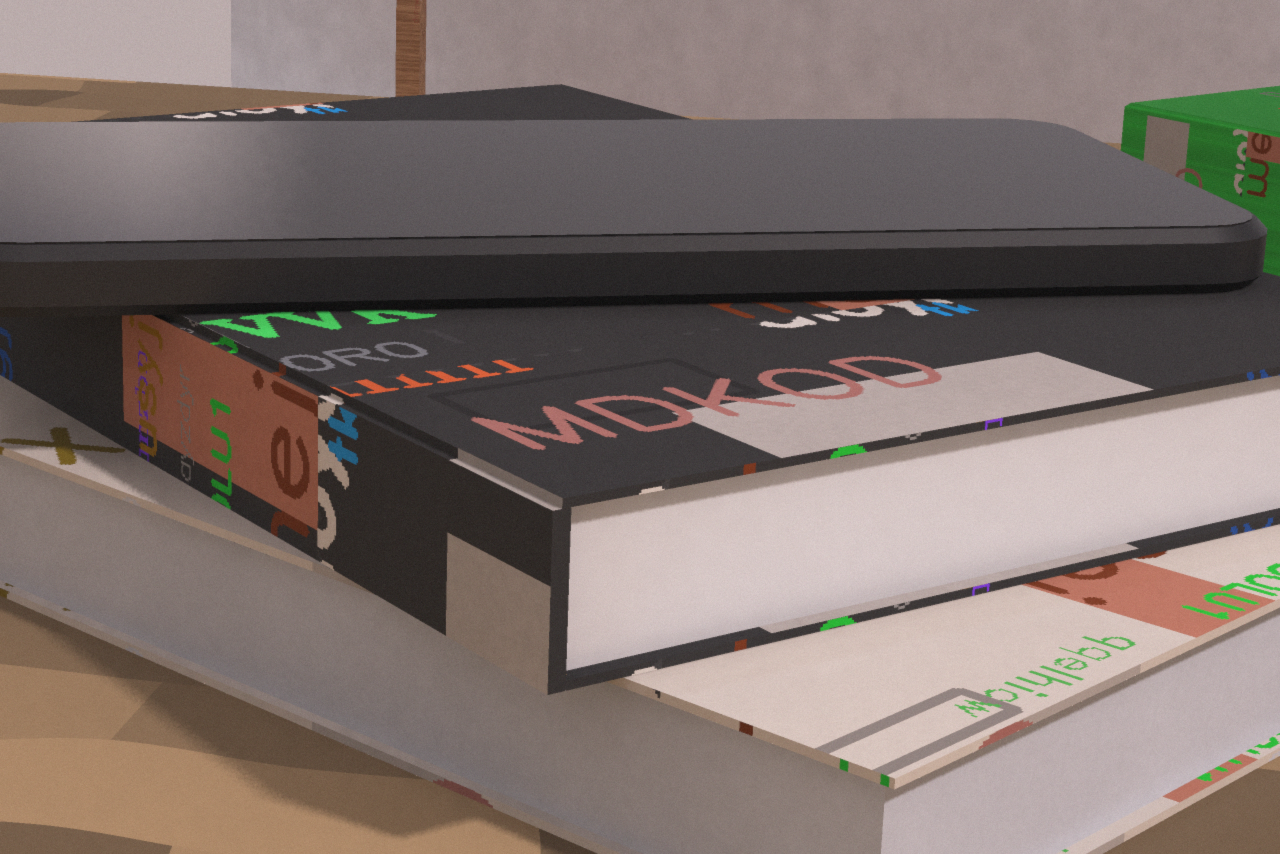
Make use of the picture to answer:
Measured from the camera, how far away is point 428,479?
25.3cm

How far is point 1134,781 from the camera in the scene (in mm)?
262

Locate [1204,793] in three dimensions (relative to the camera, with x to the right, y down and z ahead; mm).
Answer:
(57, 37, 270)

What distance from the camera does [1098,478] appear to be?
0.280 m

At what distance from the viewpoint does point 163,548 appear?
0.958 ft

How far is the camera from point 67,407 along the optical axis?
32.0cm

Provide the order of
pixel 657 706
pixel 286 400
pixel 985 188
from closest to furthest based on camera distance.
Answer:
pixel 657 706 < pixel 286 400 < pixel 985 188

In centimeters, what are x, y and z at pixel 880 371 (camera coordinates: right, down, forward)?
(2.5, -0.6, 28.1)

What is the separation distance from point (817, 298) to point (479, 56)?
15.900 ft

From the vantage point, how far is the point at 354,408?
0.264 meters

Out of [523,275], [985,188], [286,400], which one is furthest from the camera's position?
[985,188]

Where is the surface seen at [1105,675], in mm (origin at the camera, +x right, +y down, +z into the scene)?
(44, 23, 251)

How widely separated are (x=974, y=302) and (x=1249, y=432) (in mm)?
37

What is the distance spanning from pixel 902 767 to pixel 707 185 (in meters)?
0.120

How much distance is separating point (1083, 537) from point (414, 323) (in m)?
0.076

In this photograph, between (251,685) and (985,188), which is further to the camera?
(985,188)

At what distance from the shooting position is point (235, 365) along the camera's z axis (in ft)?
0.925

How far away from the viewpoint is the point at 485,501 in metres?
0.245

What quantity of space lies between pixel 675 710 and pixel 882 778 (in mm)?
25

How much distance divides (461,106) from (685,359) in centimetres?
15.7

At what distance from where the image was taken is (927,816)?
235mm

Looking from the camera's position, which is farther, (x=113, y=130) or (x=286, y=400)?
(x=113, y=130)

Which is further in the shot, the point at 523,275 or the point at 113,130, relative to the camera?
the point at 113,130
